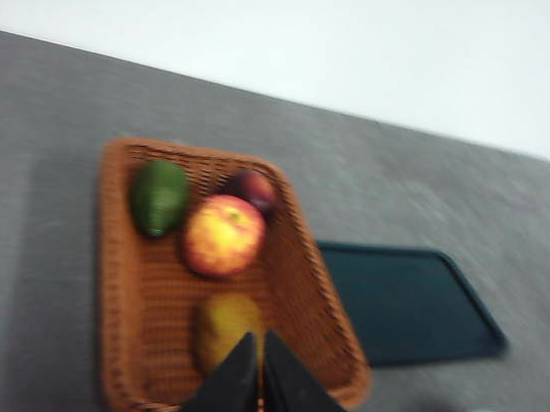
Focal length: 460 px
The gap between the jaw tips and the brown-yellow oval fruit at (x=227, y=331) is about 22 cm.
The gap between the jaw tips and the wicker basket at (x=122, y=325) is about 21 cm.
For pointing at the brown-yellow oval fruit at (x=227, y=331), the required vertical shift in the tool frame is down.
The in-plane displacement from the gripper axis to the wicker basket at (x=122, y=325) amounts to 9 cm left and 9 cm down.
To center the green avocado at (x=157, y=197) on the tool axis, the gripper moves 9 cm left and 4 cm down.
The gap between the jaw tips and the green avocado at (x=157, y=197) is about 31 cm.
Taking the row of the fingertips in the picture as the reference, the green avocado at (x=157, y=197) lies above it.
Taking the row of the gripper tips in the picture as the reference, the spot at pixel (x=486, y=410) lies below it.
